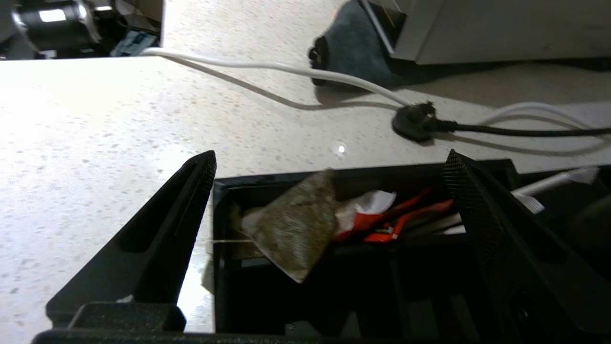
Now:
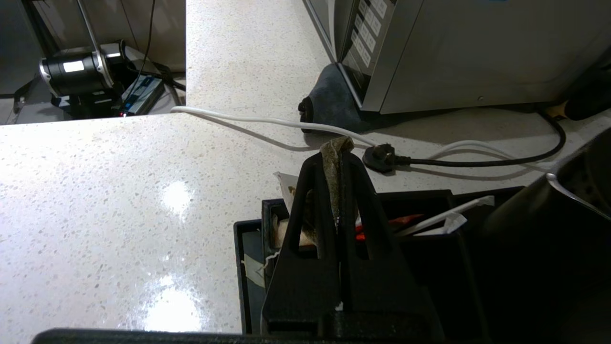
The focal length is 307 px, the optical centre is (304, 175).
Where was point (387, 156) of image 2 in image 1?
[427, 119]
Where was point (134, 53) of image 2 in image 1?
[126, 6]
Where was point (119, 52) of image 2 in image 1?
[109, 6]
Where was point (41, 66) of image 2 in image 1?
[14, 13]
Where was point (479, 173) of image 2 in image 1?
[543, 146]
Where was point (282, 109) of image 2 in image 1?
[287, 56]
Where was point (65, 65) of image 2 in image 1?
[41, 13]
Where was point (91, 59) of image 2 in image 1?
[72, 8]
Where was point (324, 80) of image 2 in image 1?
[345, 17]
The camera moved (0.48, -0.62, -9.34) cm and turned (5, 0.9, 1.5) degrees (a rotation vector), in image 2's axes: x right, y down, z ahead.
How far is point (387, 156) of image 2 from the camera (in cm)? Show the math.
In image 1: (427, 119)
Lens distortion: small
With the camera's turn undone = (427, 119) rotated by (-5, -0.9, -1.5) degrees = (419, 144)
Disparity in x = 419 - 387 = 32 px
Pixels from centre = 419 - 304 = 115 px
Depth = (focal length * move right - pixels from centre * move ahead) / disparity = (307 * 0.48 - 115 * (-9.34)) / 32 = (147.36 - (-1074.1)) / 32 = 1221.46 / 32 = 38.2 cm
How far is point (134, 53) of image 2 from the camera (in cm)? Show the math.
In image 1: (126, 6)
Lens distortion: small
With the camera's turn undone = (126, 6) rotated by (-5, -0.9, -1.5) degrees = (123, 43)
Disparity in x = 123 - 134 = -11 px
Pixels from centre = 123 - 304 = -181 px
Depth = (focal length * move right - pixels from centre * move ahead) / disparity = (307 * 0.48 - (-181) * (-9.34)) / (-11) = (147.36 - 1690.54) / (-11) = -1543.18 / (-11) = 140.3 cm
